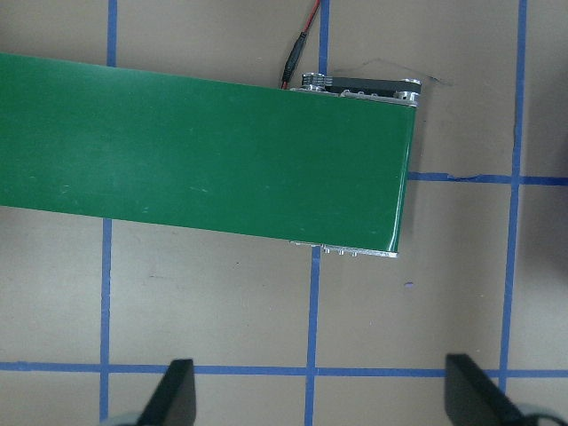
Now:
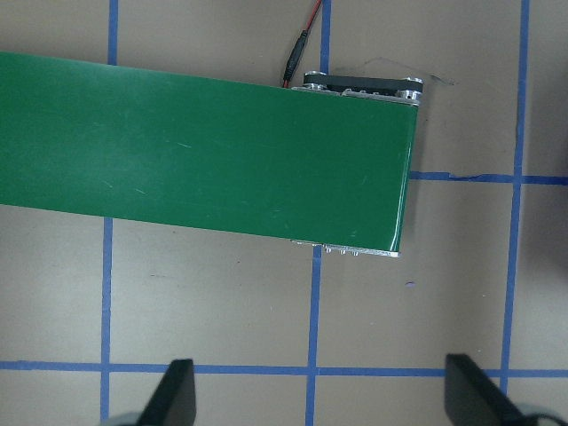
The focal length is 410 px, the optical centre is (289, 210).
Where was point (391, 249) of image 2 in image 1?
[390, 250]
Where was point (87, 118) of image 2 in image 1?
[86, 119]
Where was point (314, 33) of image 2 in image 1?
[313, 34]
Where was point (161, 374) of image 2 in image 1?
[160, 374]
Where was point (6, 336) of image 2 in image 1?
[5, 337]
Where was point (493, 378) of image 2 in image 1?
[492, 378]
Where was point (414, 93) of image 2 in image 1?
[412, 94]
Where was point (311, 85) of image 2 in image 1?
[310, 86]
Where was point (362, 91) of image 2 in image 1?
[360, 92]
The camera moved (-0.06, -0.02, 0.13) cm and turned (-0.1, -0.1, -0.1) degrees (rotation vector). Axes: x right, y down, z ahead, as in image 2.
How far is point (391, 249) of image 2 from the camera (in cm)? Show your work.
Match in image 1: (390, 250)
Lens distortion: small
With the camera's turn undone = (390, 250) rotated by (0.1, 0.1, 0.1) degrees = (391, 249)
Shift in x = 391 − 391 = 0 px, too small to triangulate
Estimated depth ≈ 41.9 cm
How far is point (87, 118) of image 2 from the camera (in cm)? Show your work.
Match in image 1: (86, 119)
Lens distortion: small
With the camera's turn undone = (86, 119) rotated by (0.1, 0.1, 0.1) degrees = (87, 118)
Shift in x = 87 − 87 = 0 px, too small to triangulate
Estimated depth ≈ 40.7 cm
